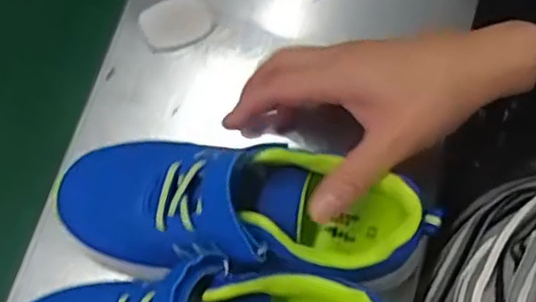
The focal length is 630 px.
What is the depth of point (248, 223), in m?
0.311
